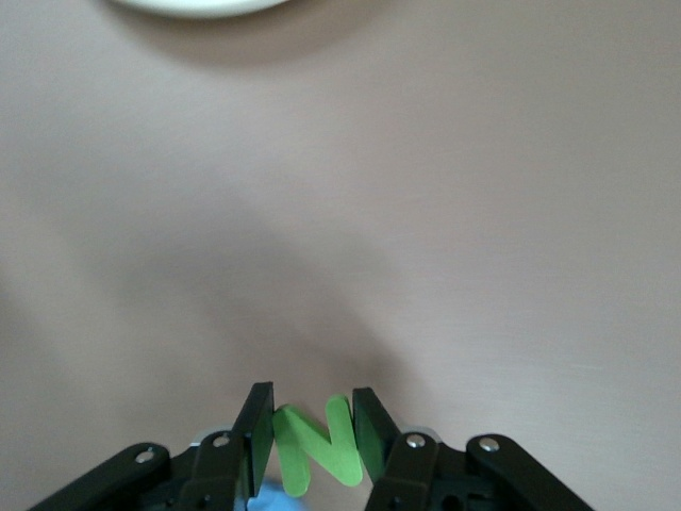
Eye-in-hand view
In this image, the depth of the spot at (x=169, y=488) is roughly 10.5 cm.
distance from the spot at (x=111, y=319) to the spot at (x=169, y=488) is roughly 10.9 cm
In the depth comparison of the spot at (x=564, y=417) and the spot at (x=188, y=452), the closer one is the spot at (x=188, y=452).
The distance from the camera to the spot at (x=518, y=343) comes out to 18.0 cm.
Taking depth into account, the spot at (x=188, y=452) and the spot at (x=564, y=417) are 15.1 cm apart.
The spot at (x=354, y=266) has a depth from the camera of 18.8 cm.
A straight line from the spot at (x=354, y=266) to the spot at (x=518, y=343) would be 8.0 cm long.
